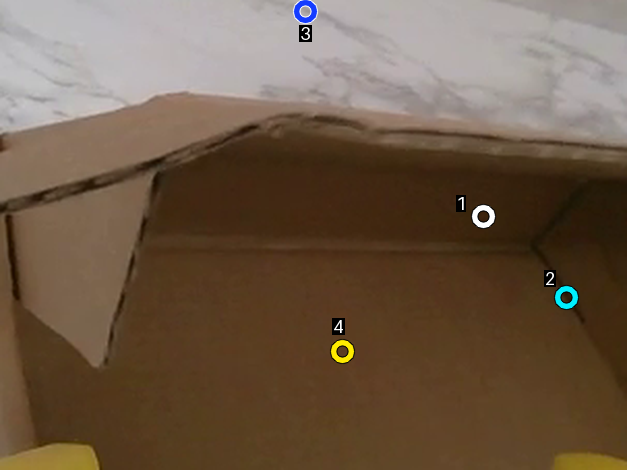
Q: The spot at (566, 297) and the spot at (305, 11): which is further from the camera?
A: the spot at (305, 11)
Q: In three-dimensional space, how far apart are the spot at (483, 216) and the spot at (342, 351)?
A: roughly 0.098 m
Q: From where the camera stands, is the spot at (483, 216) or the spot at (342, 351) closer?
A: the spot at (342, 351)
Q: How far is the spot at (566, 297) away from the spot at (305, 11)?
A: roughly 0.239 m
